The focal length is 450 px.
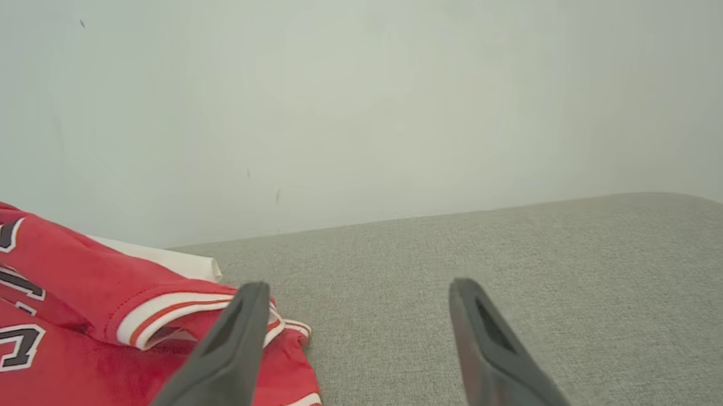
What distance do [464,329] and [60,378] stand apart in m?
0.218

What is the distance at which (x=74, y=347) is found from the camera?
223mm

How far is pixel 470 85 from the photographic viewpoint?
594 millimetres

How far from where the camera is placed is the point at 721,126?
59.3cm

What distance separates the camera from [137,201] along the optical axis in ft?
2.135

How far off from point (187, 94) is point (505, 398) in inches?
24.11

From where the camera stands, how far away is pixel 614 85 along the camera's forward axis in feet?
1.923

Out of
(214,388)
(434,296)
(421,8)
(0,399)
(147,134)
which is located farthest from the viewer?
(147,134)

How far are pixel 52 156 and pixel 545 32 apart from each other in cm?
65.9

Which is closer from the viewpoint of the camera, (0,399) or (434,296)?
(0,399)

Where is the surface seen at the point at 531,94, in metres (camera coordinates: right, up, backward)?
(0.216, 0.136, -0.593)

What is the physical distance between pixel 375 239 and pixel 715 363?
10.85 inches

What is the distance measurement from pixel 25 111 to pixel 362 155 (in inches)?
17.55

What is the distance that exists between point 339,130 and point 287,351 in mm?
401

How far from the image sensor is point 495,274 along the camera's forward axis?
0.335 m

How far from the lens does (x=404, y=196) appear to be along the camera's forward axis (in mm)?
636

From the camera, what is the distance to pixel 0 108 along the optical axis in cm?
61.9

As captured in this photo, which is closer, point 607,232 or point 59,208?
point 607,232

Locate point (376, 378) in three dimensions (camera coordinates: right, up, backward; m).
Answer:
(0.009, -0.101, -0.245)

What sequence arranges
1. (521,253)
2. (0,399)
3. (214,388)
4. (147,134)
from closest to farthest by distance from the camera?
(214,388) < (0,399) < (521,253) < (147,134)

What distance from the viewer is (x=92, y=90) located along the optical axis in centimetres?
61.0

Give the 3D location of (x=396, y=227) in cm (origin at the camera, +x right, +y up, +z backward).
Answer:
(3.7, -2.5, -46.2)
